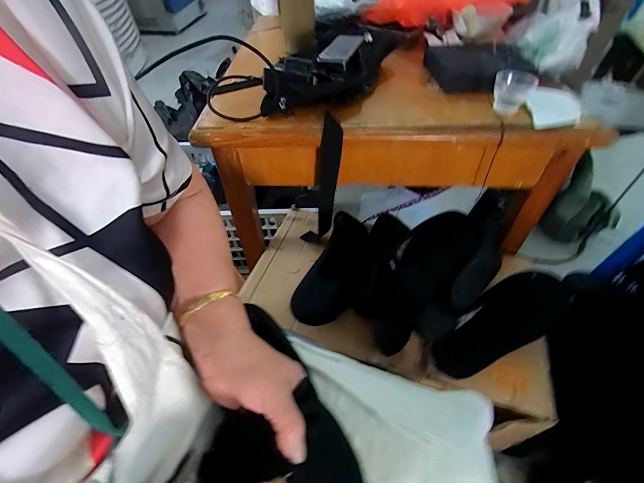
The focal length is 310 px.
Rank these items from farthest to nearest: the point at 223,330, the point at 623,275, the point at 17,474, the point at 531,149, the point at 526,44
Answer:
the point at 623,275
the point at 526,44
the point at 531,149
the point at 223,330
the point at 17,474

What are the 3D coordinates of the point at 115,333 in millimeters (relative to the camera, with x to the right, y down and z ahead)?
(-120, 54, 183)

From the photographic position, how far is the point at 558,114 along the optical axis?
0.529m

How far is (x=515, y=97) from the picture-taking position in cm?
48.2

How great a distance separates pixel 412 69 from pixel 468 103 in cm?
15.9

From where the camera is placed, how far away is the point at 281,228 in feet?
2.419

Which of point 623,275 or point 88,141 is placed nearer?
point 88,141

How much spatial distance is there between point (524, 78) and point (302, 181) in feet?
1.209

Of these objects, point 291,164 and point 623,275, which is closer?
point 291,164

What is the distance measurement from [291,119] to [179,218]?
0.812 feet

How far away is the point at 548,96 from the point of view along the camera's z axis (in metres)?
0.497

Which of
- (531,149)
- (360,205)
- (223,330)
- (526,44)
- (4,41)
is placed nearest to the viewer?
(4,41)

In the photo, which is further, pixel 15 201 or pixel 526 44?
pixel 526 44

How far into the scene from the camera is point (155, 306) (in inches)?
8.92

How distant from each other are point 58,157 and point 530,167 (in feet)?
1.887

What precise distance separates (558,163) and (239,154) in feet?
1.638

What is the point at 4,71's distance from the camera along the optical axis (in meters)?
0.148

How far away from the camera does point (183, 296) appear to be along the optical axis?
30.1 cm

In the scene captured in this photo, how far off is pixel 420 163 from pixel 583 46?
1.045 feet

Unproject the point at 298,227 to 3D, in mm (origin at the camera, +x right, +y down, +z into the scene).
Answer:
(-55, -33, 735)

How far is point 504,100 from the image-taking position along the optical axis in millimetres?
479

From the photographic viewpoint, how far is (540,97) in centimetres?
50.0

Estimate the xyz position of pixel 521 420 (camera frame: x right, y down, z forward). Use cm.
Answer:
(29.9, 26.8, 47.1)
